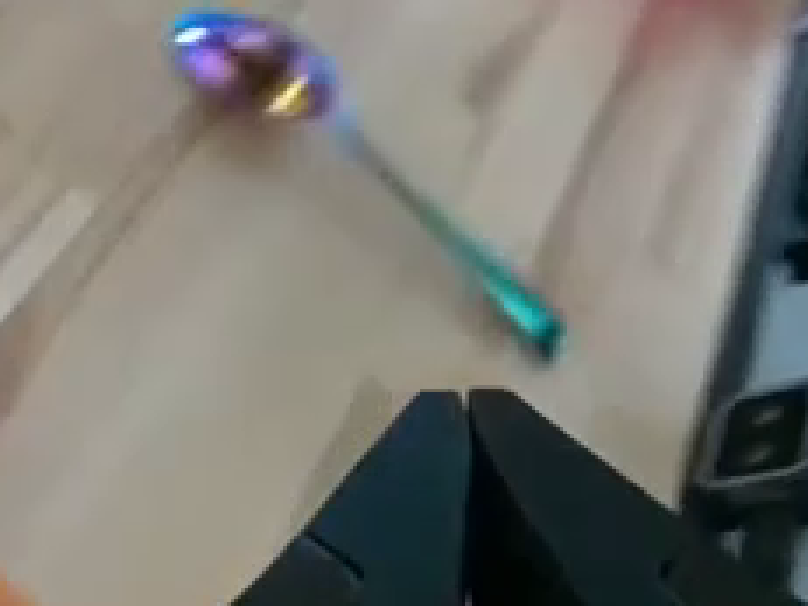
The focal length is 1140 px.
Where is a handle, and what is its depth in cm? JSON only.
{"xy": [522, 310], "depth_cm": 40.0}
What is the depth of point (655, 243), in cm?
47.1
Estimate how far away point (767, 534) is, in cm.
38.8
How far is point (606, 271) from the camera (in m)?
0.44
